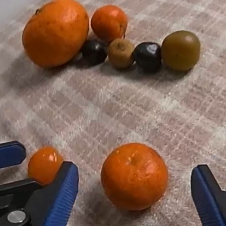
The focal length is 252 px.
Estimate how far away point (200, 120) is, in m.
0.176
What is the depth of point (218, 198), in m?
0.091
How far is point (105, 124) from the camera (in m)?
0.193
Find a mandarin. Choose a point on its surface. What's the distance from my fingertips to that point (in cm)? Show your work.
Where the fingertips would meet: pixel (134, 174), depth ≈ 12.9 cm
Mandarin: pixel (133, 176), depth ≈ 12.9 cm
Ahead = object depth - fingertip depth = 12.9 - 12.9 = 0.0 cm
Right of the fingertips ≈ 0.0 cm
Down from the fingertips ≈ 0.1 cm
Straight-line distance = sqrt(ahead^2 + right^2 + down^2) = sqrt(0.0^2 + 0.0^2 + 0.1^2) = 0.1 cm
